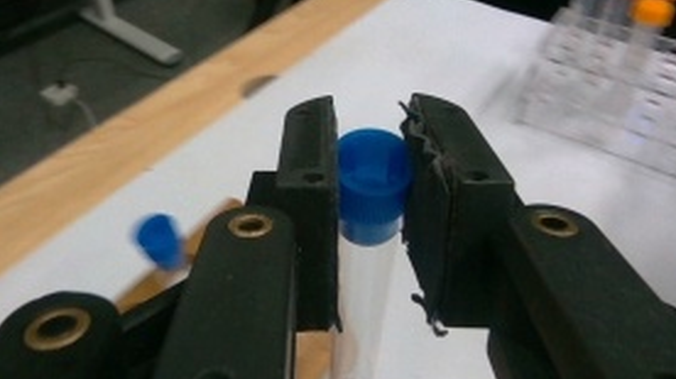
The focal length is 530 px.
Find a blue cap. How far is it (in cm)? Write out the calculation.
Pixel: (373, 150)
Edge pixels: (374, 130), (374, 243)
Size in the image = 243 - 130 = 113 px
True size ≈ 2.1 cm
Depth = focal length * true size / size in the image = 530 * 2.1 / 113 = 9.8 cm
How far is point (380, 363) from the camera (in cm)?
28.5
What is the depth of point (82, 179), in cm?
42.0
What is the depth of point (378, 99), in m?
0.469
